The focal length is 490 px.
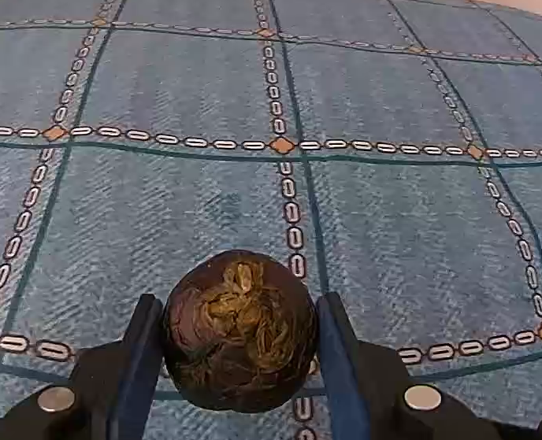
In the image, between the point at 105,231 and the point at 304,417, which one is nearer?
the point at 304,417

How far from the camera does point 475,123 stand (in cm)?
30.6

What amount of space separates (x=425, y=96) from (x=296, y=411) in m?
0.235

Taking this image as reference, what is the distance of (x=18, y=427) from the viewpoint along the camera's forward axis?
2.72 inches

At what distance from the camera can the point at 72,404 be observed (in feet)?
0.252

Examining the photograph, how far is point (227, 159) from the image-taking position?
25.3 cm

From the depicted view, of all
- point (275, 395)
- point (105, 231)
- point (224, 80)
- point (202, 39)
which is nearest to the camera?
point (275, 395)

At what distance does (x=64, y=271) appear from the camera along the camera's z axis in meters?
0.189

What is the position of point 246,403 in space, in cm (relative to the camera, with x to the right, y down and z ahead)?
(-0.5, 4.3, 10.8)

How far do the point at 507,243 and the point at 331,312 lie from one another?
0.553ft

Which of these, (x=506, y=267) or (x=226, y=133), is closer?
(x=506, y=267)

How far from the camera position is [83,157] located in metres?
0.234

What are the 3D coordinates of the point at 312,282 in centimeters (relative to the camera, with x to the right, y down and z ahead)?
(1.8, 2.7, 20.9)

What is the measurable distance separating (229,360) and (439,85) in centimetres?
29.4

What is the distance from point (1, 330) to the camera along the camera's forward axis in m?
0.164

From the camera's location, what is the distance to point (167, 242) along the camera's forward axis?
0.693ft

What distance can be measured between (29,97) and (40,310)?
15.0cm
